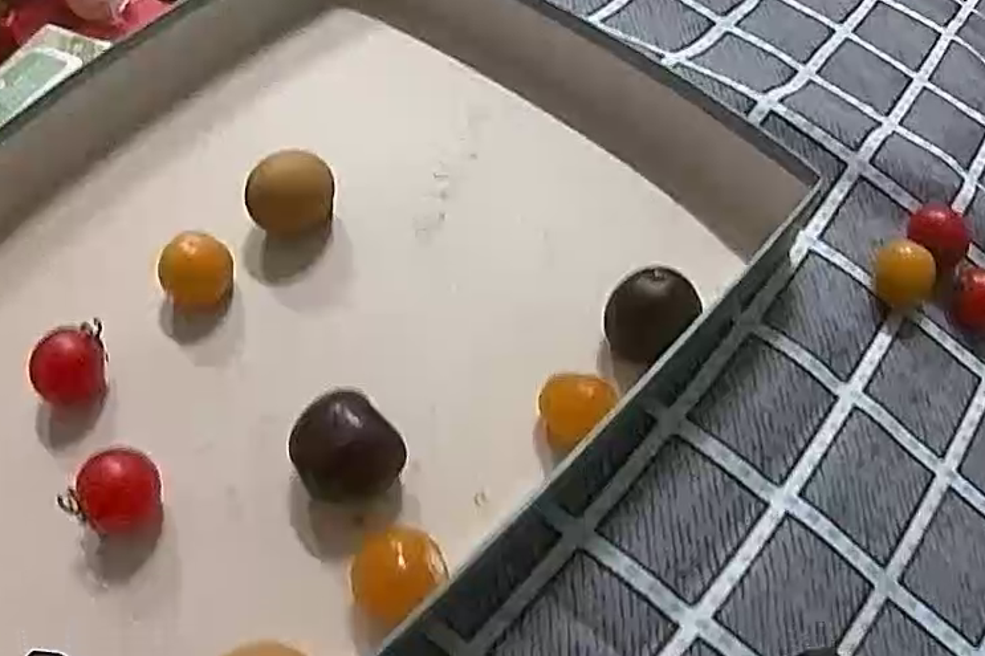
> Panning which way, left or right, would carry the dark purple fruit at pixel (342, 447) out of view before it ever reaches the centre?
right
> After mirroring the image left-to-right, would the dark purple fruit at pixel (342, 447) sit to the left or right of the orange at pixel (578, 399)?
right
